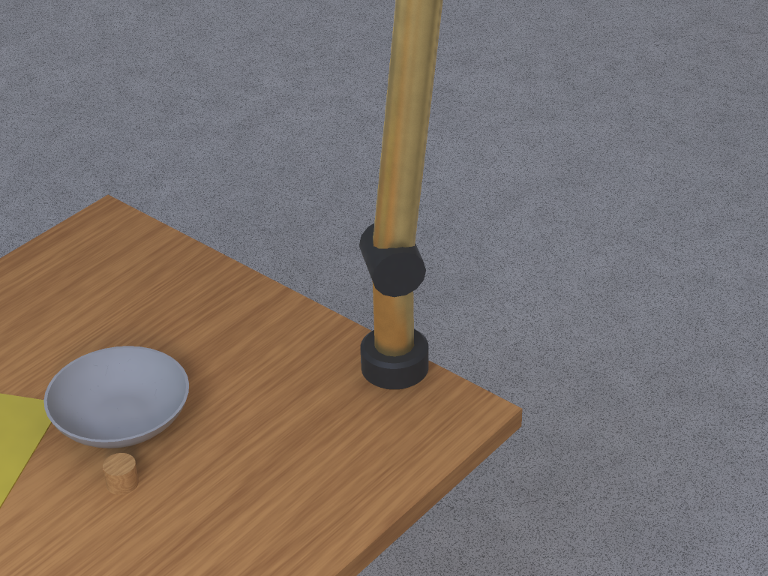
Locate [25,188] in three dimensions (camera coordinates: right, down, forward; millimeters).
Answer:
(-713, -198, 3046)

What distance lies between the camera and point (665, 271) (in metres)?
2.783

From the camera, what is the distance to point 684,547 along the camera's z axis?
2.252 metres

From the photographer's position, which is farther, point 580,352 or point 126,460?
point 580,352

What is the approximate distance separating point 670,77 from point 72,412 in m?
2.130

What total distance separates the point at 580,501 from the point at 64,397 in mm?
1048

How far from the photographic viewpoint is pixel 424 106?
1358 mm

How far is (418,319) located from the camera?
2.688m

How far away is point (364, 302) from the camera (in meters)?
2.730

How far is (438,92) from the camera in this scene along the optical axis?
3.305 metres

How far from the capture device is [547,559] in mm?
2240

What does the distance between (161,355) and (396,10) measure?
17.47 inches

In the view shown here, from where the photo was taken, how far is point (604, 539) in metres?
2.267

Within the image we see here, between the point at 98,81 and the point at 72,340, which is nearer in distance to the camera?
the point at 72,340

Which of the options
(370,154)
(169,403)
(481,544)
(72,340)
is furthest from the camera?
(370,154)

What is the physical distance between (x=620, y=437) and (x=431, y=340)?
388 mm

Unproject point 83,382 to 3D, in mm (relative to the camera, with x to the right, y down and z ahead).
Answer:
(-300, 95, 1531)

